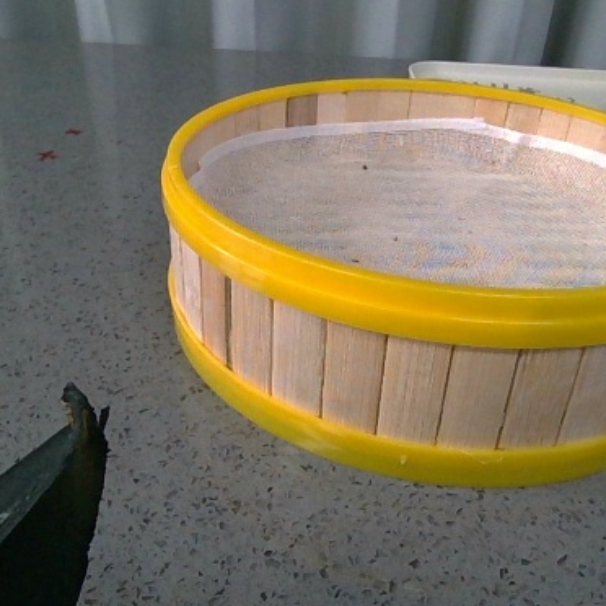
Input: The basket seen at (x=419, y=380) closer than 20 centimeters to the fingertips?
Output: Yes
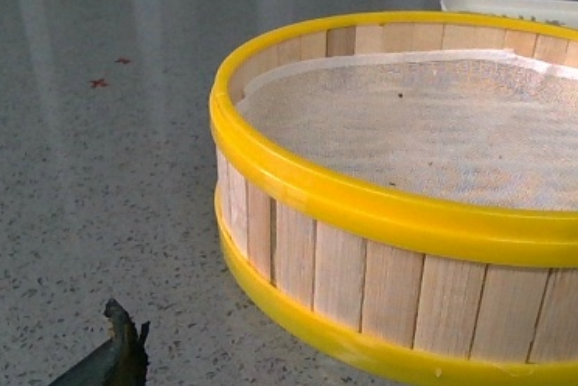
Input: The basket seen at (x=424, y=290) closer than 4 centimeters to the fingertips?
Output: No
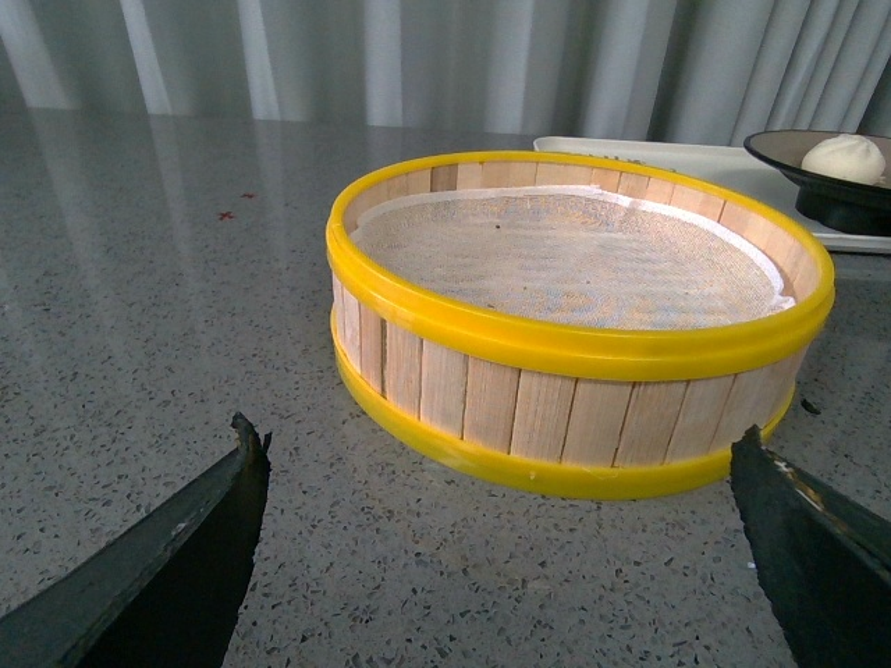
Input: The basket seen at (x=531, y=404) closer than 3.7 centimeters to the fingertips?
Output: No
